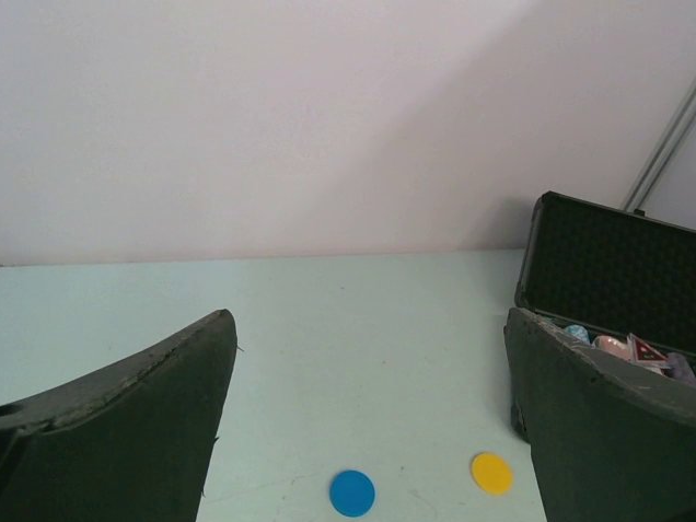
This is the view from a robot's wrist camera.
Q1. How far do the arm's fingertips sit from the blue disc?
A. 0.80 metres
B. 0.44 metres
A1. B.

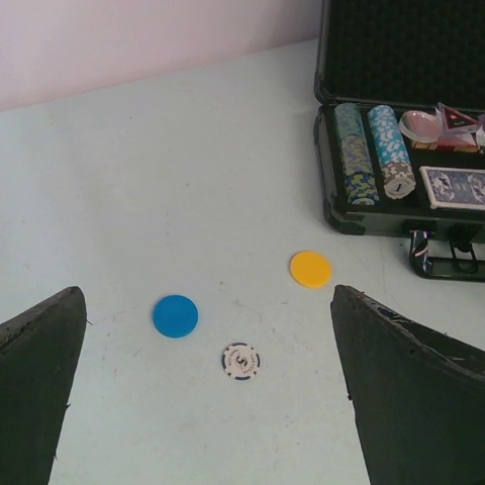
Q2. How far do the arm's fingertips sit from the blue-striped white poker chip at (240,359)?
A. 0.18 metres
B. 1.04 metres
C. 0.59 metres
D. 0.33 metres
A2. D.

